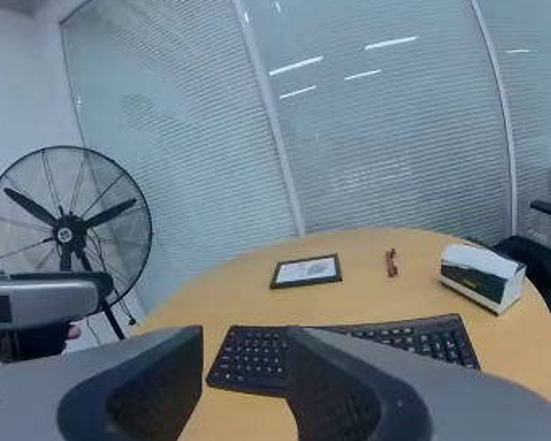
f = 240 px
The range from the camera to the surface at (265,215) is 1136 millimetres.
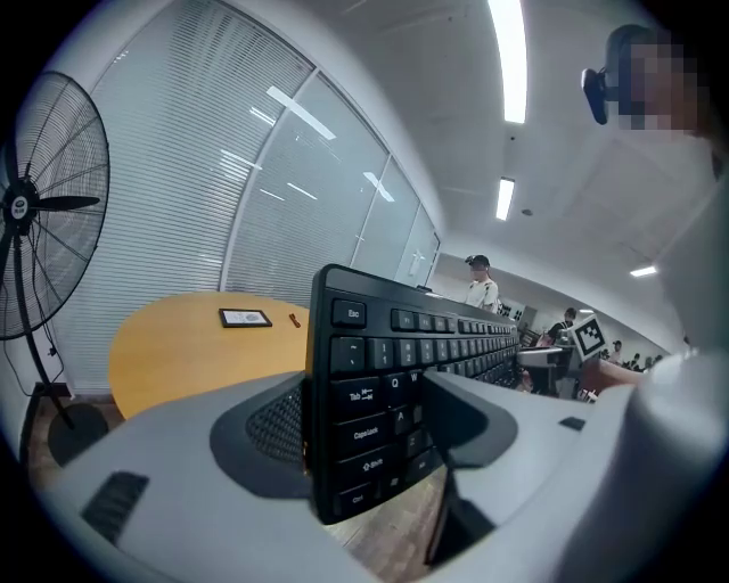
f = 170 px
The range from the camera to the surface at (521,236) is 2918 millimetres.
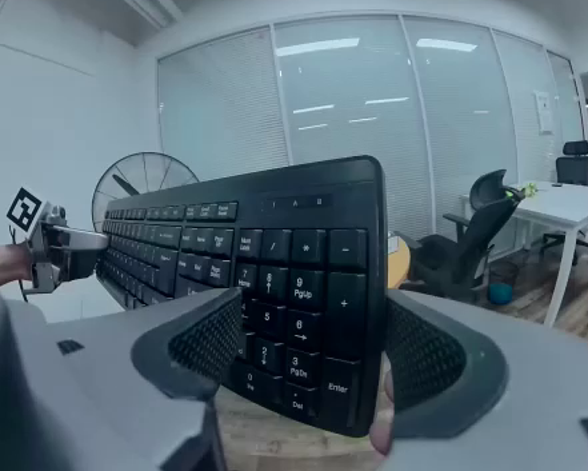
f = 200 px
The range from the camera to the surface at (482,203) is 691 millimetres.
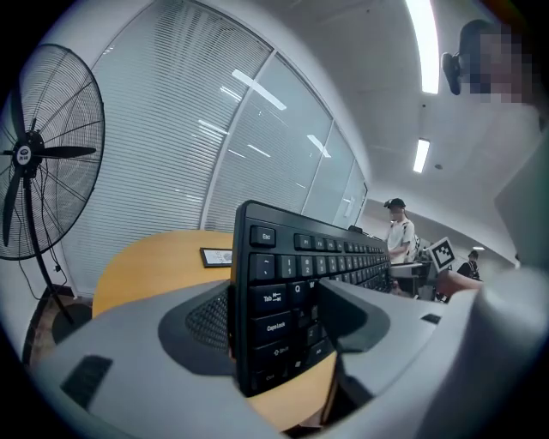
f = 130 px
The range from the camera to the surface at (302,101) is 1006 millimetres.
